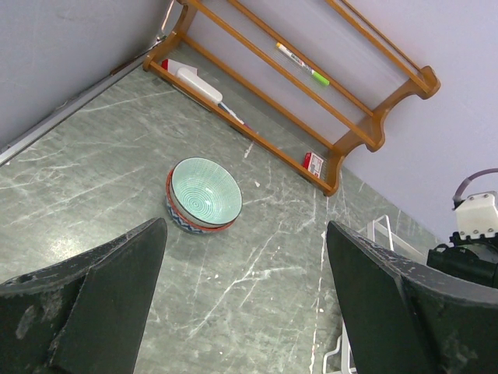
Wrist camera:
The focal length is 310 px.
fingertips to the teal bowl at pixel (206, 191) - 32.3 centimetres
